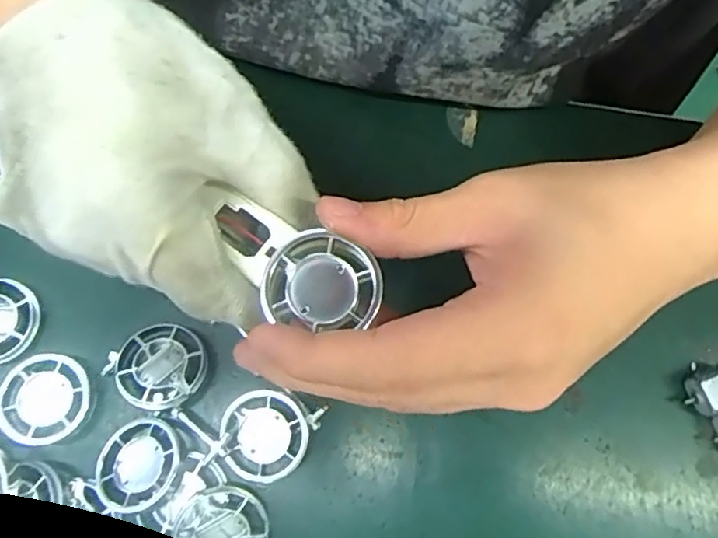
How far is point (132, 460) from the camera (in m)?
0.253
